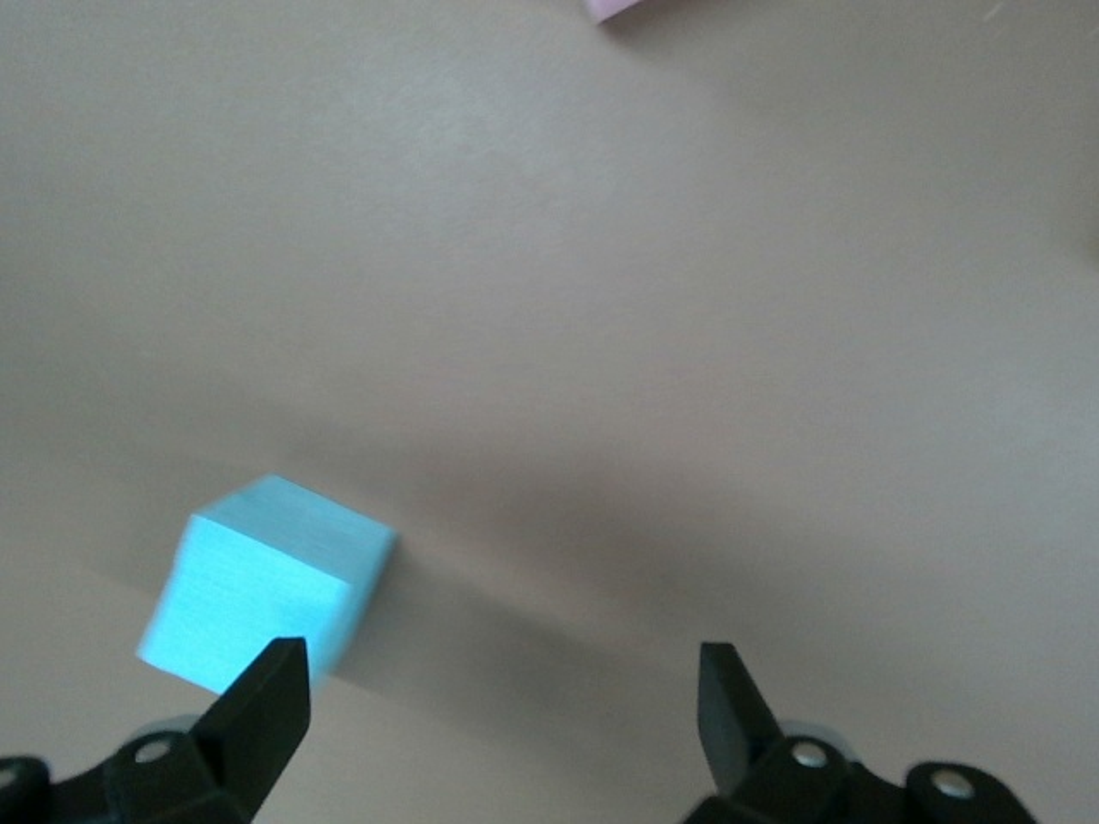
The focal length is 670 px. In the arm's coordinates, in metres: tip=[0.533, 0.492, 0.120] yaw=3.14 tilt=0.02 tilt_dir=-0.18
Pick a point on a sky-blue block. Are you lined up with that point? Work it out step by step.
Sky-blue block: at (277, 562)
Going straight down, the gripper lands at: (530, 517)
Gap right in the image: about -0.086 m
Gap up in the image: about 0.002 m
Image right, in the arm's axes = (cos(yaw), sin(yaw)) = (cos(3.14), sin(3.14)) = (-1.000, 0.002)
Image up, in the arm's axes = (-sin(yaw), cos(yaw)) = (-0.002, -1.000)
Move = gap right * image right + gap up * image up = -0.086 * (-1.000, 0.002) + 0.002 * (-0.002, -1.000) = (0.086, -0.002) m
New position = tip + move = (0.533, 0.492) + (0.086, -0.002) = (0.619, 0.490) m
Length of the move = sqrt(0.086^2 + (-0.002)^2) = 0.086 m
Lined up (within 0.02 m)? 0.086 >= 0.02, so no
